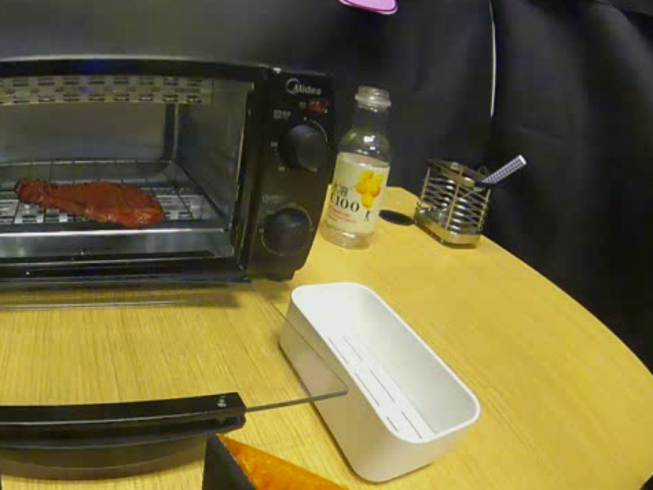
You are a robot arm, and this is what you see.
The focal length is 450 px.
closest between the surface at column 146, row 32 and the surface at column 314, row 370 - The surface at column 314, row 370
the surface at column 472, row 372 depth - 32.8 cm
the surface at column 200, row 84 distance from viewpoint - 26.1 cm
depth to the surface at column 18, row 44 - 43.5 cm
